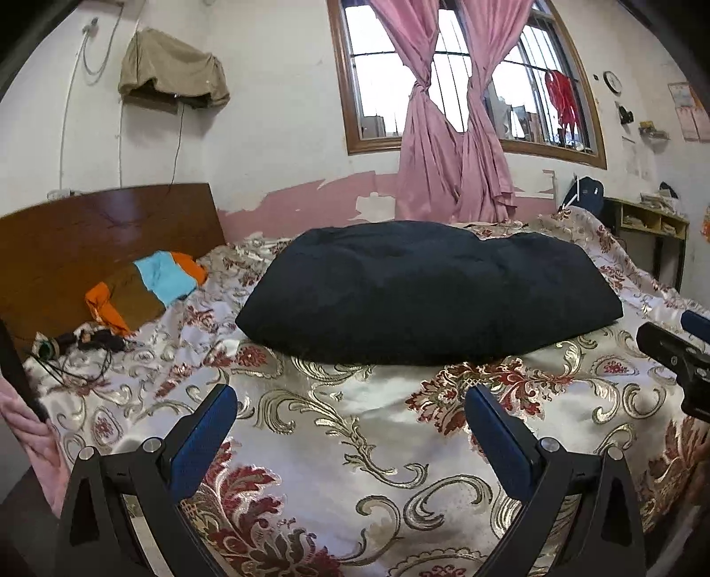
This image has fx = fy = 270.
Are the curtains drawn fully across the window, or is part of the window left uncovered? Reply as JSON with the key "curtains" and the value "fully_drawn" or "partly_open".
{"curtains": "partly_open"}
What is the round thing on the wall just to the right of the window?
It looks like a small round wall clock.
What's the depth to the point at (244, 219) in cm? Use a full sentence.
From the lens, the point at (244, 219) is about 158.2 centimeters away.
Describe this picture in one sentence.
A bedroom seen from a gripper's camera, with a dark padded item lying on a bed covered in a shiny floral spread, beneath a barred window with pink curtains.
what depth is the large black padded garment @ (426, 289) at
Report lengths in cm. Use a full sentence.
Seen from the camera, the large black padded garment @ (426, 289) lies at a depth of 31.1 centimeters.
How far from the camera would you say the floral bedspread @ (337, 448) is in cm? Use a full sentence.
From where the picture was taken, the floral bedspread @ (337, 448) is about 23.1 centimeters away.
